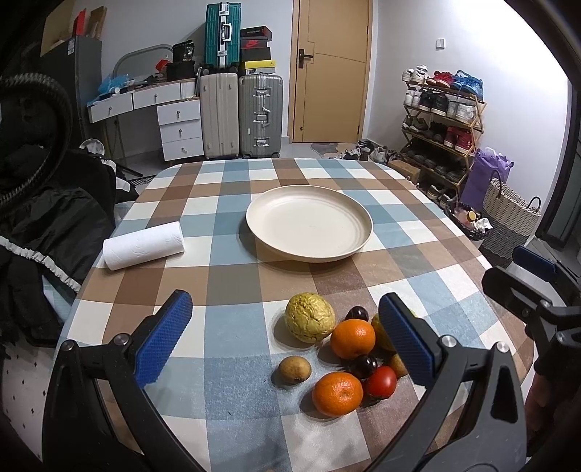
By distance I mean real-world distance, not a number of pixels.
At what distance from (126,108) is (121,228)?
188.0cm

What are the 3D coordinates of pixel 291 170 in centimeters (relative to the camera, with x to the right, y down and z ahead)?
(1.2, -15.6, 59.4)

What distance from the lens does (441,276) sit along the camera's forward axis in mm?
295

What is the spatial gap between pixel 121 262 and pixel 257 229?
0.730ft

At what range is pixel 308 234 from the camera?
365 millimetres

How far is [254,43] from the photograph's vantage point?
4.856ft

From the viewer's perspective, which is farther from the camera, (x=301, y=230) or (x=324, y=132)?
(x=324, y=132)

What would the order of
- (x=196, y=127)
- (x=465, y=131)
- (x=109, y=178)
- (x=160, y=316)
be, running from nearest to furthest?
1. (x=160, y=316)
2. (x=109, y=178)
3. (x=465, y=131)
4. (x=196, y=127)

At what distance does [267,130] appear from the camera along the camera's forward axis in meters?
1.85

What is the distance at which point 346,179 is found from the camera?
575 millimetres

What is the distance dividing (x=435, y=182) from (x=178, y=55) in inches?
102.53

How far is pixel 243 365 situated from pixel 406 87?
8.987 feet

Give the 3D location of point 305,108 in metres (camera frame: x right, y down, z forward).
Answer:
(0.229, -1.435, 2.399)

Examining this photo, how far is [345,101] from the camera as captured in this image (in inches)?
95.28

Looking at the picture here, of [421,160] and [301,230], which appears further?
[421,160]

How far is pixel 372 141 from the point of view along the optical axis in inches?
98.70

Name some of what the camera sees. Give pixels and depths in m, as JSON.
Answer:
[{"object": "wrinkled yellow fruit", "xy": [309, 317], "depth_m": 0.203}, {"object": "empty cream plate", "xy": [308, 222], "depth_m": 0.394}, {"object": "white paper roll", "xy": [143, 245], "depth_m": 0.263}, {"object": "small brown longan", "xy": [295, 369], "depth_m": 0.170}]

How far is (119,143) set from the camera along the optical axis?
1821 mm
